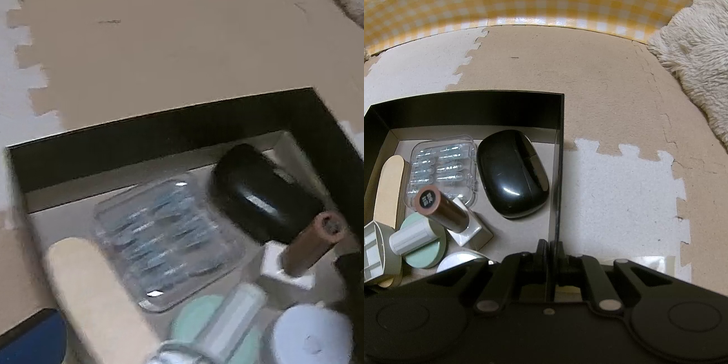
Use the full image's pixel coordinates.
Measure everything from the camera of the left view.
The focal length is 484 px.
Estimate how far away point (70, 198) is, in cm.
27.8
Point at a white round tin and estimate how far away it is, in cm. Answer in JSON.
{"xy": [310, 347], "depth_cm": 26.7}
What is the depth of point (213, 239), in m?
0.29
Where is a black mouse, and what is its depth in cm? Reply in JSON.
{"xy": [259, 192], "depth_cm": 29.9}
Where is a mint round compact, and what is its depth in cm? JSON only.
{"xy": [193, 320], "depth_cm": 25.6}
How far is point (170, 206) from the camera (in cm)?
28.6
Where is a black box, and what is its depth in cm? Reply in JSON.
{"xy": [362, 170], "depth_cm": 28.9}
